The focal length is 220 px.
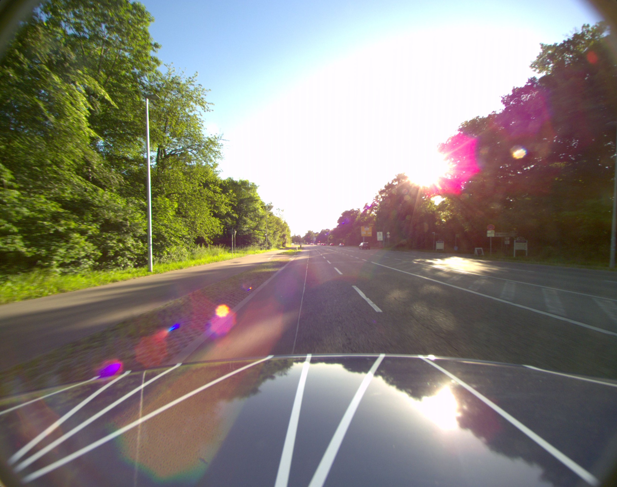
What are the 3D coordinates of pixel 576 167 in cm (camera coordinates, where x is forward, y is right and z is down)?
(1560, 1922, -567)

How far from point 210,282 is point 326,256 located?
17582 millimetres

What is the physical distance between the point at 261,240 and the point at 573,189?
3601 centimetres

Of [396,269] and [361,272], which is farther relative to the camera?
[396,269]

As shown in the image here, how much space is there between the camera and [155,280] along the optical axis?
9870 millimetres

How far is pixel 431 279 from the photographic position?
969 centimetres

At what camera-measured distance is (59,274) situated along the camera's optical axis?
25.4ft

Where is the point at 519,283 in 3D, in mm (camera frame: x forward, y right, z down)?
(8469, 8181, 1448)

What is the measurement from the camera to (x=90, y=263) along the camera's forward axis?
29.4ft

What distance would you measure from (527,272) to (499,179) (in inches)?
559

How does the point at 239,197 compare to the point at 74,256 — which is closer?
the point at 74,256

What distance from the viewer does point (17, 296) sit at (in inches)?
238

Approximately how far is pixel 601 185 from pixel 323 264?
2028 centimetres

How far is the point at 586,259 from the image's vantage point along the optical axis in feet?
52.6

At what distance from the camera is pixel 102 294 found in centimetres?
713

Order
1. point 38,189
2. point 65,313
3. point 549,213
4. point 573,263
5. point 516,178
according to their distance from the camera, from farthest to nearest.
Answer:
point 549,213 → point 516,178 → point 573,263 → point 38,189 → point 65,313

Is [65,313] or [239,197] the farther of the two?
[239,197]

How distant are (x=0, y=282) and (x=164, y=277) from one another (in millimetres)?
4638

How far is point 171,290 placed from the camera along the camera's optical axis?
25.7ft

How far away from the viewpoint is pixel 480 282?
867cm

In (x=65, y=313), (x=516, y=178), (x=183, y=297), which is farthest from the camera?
(x=516, y=178)

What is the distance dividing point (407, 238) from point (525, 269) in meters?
42.2

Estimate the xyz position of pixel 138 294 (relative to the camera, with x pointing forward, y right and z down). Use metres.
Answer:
(7.28, -5.75, 1.62)
